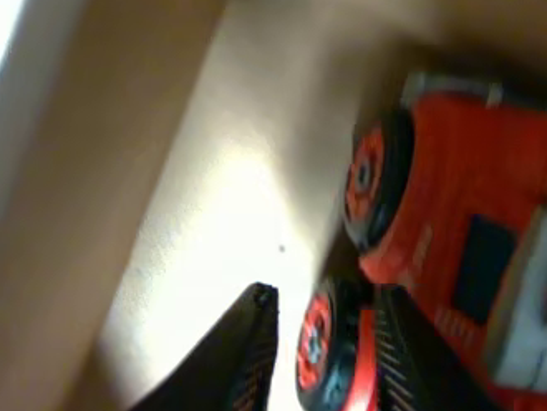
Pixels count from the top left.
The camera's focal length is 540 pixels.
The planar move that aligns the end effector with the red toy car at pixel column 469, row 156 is 0.029 m right and 0.023 m up.
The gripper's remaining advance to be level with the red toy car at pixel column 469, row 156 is 0.021 m.
